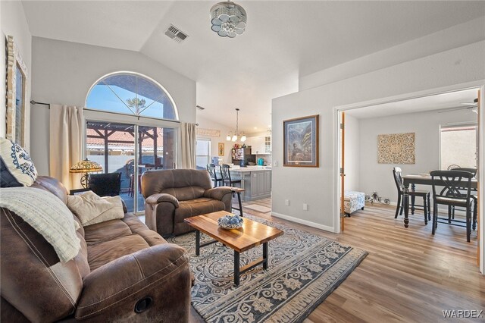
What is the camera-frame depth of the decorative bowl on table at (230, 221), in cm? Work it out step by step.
Opposite edges: (217, 222), (243, 221)
True span parallel to the image plane ≈ 27.6 cm
Span in the image = √((243 - 217)² + (222 - 221)²) = 26 px
Focal length ≈ 200 px
Depth = focal length · true span / span in the image = 200 · 27.6 / 26 = 212.3 cm
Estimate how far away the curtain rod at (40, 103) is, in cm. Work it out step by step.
Opposite edges: (29, 101), (50, 106)
True span parallel to the image plane ≈ 34.3 cm
Span in the image = √((50 - 29)² + (106 - 101)²) = 22 px
Depth = focal length · true span / span in the image = 200 · 34.3 / 22 = 311.8 cm
